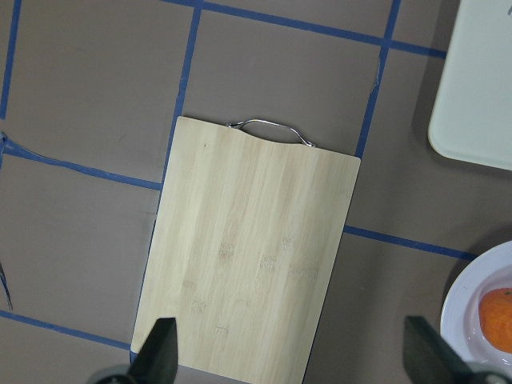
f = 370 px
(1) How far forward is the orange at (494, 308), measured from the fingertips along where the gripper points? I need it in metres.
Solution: 0.275
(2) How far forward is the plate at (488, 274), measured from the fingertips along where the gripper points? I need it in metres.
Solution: 0.291
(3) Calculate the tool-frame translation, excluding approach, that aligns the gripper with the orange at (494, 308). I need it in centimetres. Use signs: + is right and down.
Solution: (27.0, 11.2)
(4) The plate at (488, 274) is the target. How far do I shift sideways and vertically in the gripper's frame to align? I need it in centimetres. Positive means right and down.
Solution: (26.9, 7.5)
